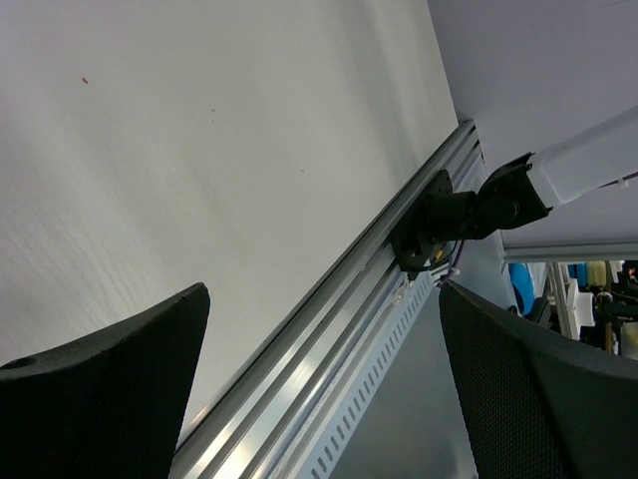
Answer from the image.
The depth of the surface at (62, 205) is 20.2 centimeters.
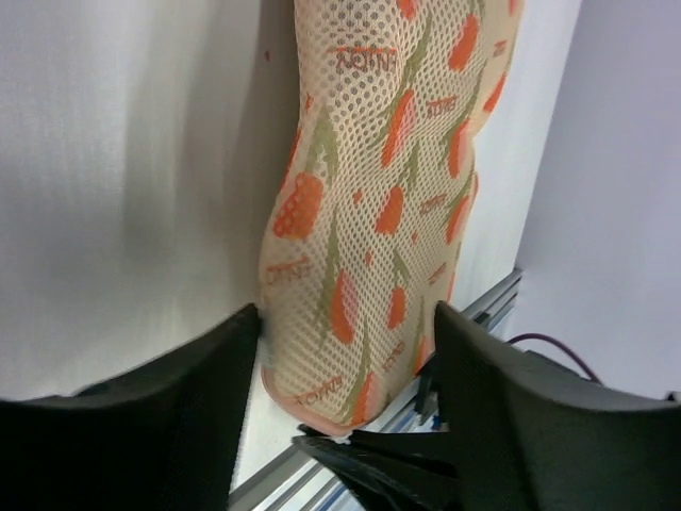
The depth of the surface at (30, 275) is 11.0 centimeters.
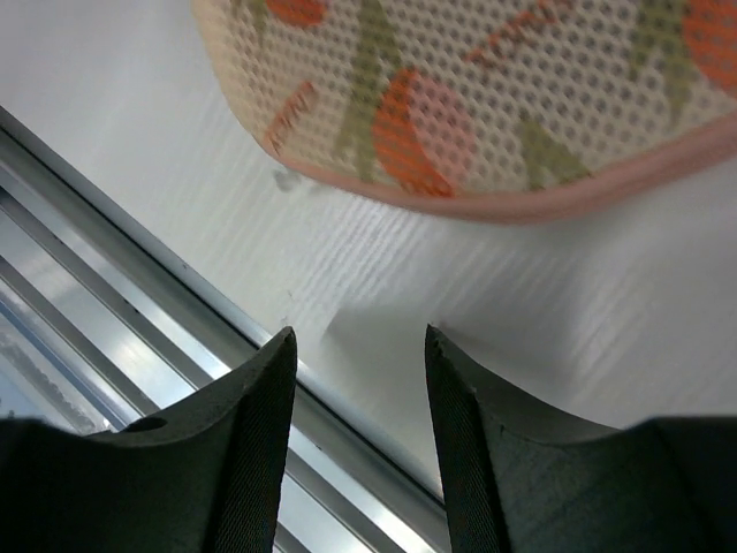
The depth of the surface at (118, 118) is 18.8 centimeters.
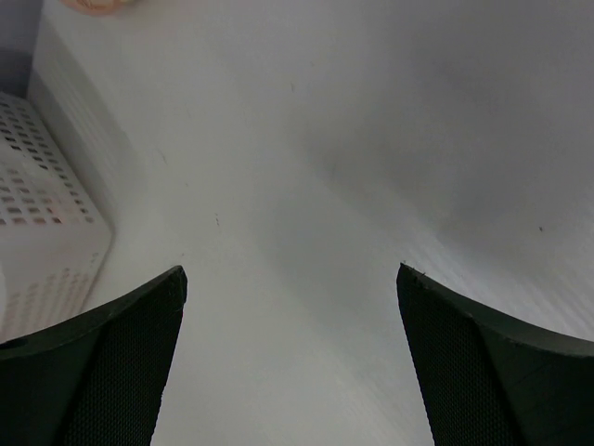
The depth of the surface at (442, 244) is 16.8 centimeters.
